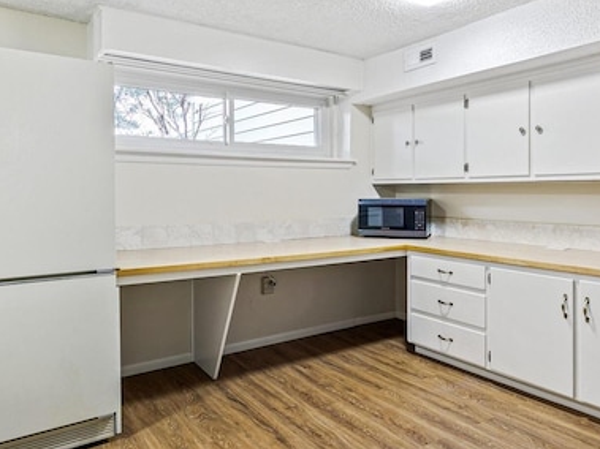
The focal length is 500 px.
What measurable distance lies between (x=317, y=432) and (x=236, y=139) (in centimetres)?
208

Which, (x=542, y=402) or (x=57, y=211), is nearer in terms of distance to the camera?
(x=57, y=211)

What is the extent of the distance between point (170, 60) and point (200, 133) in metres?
0.60

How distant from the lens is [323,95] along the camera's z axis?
4004 mm

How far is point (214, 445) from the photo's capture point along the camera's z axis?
2.31m

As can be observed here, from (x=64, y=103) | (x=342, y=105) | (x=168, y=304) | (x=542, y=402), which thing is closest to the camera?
(x=64, y=103)

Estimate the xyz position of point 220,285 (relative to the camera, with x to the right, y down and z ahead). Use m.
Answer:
(-0.46, 0.36, 3.04)

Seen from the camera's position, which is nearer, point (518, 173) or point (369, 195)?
point (518, 173)

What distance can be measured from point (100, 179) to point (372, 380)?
74.4 inches

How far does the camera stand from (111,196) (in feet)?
7.45

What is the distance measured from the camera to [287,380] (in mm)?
3055

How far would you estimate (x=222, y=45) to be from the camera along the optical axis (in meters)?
3.22

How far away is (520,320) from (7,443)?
2.46 metres

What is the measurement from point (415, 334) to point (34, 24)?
302 cm

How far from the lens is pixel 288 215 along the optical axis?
12.3 ft

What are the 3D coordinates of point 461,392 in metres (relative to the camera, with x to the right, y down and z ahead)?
(0.91, 0.94, 2.76)

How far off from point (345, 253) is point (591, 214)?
60.1 inches

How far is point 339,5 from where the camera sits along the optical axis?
277 cm

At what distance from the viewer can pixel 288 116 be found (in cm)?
390

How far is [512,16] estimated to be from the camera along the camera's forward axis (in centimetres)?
273

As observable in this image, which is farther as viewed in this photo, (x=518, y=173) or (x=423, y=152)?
(x=423, y=152)

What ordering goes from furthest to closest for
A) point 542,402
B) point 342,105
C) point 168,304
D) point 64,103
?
point 342,105
point 168,304
point 542,402
point 64,103

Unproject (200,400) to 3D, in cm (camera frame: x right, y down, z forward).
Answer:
(-53, 96, 280)
